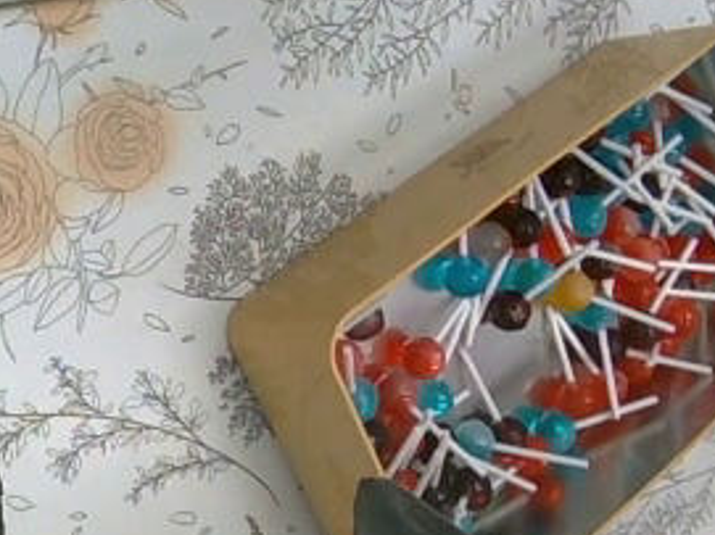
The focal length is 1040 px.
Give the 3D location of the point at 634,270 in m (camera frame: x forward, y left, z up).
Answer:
(0.380, -0.094, -0.002)

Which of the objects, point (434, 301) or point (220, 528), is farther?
point (434, 301)

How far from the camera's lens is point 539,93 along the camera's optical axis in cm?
36.2

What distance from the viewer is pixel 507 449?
350 mm

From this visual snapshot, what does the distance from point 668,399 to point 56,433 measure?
0.218m

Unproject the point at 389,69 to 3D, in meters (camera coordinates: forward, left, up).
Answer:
(0.330, -0.009, 0.060)

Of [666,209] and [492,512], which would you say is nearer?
[492,512]

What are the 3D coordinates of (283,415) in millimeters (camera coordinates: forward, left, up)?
(300, 22, -43)

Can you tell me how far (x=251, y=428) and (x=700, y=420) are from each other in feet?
0.510

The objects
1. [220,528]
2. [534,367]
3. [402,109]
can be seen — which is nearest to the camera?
[220,528]

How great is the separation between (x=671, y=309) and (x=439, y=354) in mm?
106

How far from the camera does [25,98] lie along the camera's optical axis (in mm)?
259

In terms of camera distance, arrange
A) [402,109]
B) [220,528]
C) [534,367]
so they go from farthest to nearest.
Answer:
[534,367], [402,109], [220,528]

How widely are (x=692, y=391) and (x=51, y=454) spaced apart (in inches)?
8.91

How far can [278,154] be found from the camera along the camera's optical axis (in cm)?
30.7

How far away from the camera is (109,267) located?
0.907 feet

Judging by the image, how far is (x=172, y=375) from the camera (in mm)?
291

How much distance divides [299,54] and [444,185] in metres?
0.058

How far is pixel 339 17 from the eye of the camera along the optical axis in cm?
31.7

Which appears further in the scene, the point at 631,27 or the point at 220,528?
the point at 631,27

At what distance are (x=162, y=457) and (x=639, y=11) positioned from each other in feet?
0.771

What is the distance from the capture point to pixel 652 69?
33.8cm

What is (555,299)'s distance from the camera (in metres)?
0.374
